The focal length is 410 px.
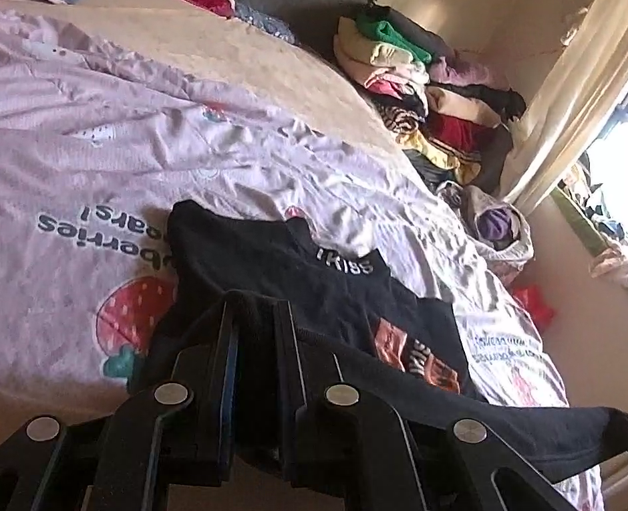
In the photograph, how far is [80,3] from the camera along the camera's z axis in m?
0.760

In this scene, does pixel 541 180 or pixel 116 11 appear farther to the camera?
pixel 541 180

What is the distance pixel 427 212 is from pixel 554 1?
225.8cm

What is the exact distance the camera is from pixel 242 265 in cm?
39.1

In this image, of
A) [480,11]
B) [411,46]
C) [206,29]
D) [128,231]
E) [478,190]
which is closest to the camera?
[128,231]

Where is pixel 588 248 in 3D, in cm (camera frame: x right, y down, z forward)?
(133.1, 0.2, 166.9)

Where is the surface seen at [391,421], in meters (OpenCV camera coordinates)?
(0.016, 0.032, 0.075)

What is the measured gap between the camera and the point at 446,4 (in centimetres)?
220.8

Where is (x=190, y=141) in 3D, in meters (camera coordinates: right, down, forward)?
(-0.165, -0.153, 0.523)

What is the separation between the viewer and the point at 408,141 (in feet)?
5.876

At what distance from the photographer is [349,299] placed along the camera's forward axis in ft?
1.504

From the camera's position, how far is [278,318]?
0.112m

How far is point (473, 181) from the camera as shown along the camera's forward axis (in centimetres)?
201.8

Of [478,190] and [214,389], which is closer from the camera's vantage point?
[214,389]

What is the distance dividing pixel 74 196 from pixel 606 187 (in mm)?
2492

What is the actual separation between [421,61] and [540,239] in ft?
3.460

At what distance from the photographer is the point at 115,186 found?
372 millimetres

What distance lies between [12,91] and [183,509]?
466 mm

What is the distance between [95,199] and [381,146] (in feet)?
3.066

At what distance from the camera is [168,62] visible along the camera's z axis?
737mm

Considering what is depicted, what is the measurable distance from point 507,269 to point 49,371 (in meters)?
1.779

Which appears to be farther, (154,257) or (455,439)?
(154,257)

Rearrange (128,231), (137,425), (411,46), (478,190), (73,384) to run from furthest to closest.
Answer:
(478,190) → (411,46) → (128,231) → (73,384) → (137,425)
